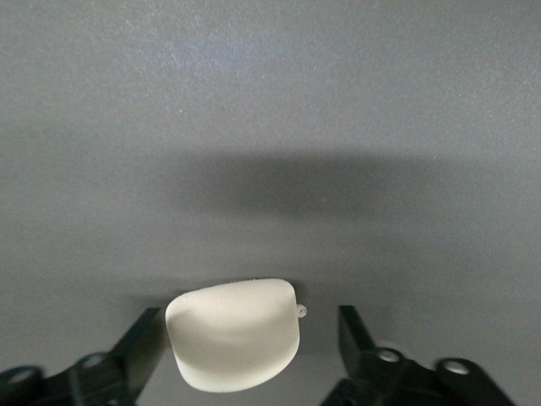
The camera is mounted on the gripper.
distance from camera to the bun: 6 in.
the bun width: 2 in.
